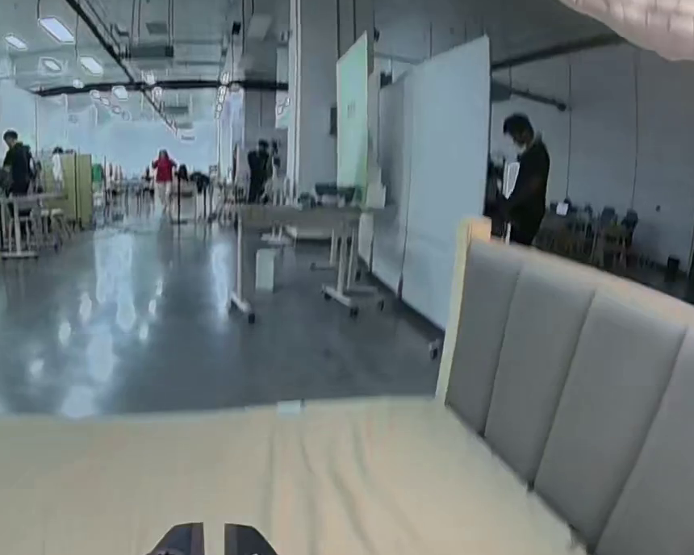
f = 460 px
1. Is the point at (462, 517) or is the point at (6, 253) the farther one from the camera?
The point at (6, 253) is further.
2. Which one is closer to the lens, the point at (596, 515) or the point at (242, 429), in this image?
The point at (596, 515) is closer to the camera.
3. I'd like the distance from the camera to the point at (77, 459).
The depth is 0.608 m.
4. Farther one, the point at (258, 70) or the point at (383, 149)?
The point at (258, 70) sits farther back.
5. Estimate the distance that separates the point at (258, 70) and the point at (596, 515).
Around 6.825 m.
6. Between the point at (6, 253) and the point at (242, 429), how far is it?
approx 5.313 m
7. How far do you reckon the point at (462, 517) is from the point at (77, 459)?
0.615 m or so.
